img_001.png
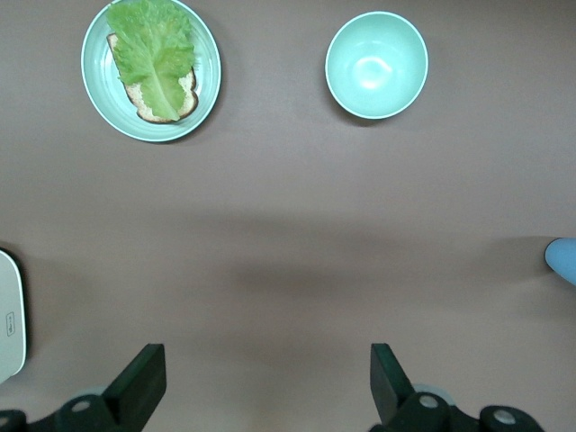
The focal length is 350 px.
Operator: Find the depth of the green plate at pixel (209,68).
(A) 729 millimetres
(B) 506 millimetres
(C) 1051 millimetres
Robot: B
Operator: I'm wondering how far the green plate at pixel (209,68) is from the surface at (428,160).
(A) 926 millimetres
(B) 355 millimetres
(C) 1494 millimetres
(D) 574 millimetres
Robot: B
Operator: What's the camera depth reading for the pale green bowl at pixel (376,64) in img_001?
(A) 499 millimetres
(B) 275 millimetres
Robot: A
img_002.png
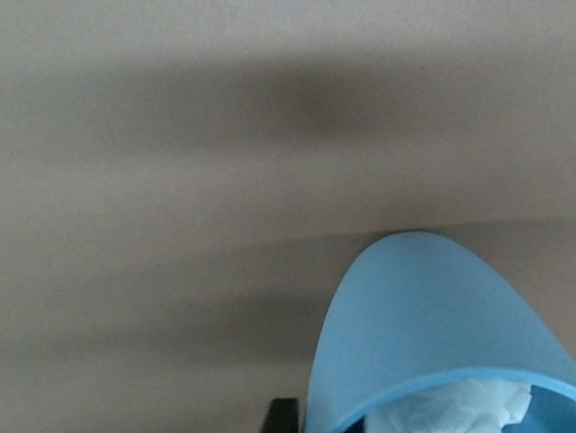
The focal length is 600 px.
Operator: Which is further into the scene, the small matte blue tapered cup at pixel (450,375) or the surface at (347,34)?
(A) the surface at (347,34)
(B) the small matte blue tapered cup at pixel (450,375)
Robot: A
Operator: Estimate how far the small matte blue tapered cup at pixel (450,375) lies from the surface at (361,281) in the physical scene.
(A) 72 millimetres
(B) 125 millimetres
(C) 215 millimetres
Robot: A
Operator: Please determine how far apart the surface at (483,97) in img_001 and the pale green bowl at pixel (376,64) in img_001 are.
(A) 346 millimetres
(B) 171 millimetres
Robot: B
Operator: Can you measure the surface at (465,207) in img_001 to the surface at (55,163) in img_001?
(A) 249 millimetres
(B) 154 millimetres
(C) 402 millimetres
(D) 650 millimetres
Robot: D
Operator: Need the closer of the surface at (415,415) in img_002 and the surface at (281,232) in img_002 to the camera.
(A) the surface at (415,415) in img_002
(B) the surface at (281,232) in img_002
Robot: A
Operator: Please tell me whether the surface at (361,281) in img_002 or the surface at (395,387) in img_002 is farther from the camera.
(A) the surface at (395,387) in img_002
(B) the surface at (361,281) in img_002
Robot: B
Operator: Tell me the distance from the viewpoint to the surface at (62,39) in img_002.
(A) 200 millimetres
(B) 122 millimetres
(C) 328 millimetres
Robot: A
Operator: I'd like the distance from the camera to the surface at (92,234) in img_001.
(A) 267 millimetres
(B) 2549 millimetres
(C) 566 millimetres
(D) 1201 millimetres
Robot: C
